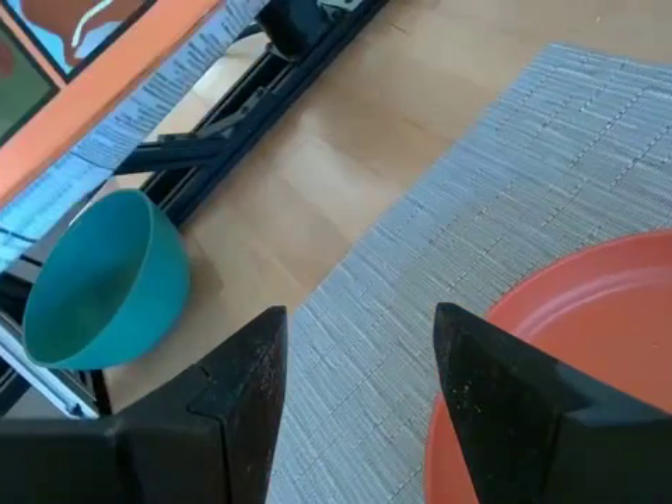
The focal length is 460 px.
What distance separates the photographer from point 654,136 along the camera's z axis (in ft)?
0.804

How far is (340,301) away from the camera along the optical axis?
0.989 feet

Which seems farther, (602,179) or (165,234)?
(165,234)

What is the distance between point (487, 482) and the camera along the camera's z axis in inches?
3.21

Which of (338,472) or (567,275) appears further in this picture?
(338,472)

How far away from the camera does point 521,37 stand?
324 millimetres

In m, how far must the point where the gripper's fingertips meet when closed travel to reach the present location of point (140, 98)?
0.148

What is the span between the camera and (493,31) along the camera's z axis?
1.121 ft

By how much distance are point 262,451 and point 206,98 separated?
51.6 cm

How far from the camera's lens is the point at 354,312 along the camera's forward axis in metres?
0.291

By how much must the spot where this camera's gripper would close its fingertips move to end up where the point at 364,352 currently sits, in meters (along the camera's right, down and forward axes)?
(0.011, 0.042, 0.165)

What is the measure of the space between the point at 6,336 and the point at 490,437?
17.52 inches

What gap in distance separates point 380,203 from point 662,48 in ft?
0.609

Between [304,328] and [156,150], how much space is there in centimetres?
22.5

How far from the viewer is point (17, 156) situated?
0.189 metres

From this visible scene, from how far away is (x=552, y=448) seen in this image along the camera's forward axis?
0.208 feet

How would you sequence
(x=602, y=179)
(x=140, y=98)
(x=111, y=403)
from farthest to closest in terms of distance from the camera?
(x=111, y=403), (x=602, y=179), (x=140, y=98)

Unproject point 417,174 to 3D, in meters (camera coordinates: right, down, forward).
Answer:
(0.056, -0.054, 0.316)

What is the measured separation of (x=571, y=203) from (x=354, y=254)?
0.134 meters

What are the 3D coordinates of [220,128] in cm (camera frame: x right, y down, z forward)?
(-10.7, -11.5, 41.5)

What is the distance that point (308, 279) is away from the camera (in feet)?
1.065

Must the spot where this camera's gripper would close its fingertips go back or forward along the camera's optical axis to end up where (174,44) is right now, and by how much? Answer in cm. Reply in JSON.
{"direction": "forward", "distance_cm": 7.1}

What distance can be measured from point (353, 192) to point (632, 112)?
0.577 ft

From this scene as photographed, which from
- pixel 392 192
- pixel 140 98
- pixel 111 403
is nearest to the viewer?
pixel 140 98

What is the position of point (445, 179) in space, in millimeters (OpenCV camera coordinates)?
(72, -47, 302)

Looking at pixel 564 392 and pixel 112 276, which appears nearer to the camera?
pixel 564 392

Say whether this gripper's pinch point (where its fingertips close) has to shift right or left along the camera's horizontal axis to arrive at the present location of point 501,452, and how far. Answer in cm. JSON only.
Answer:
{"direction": "right", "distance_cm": 2.2}
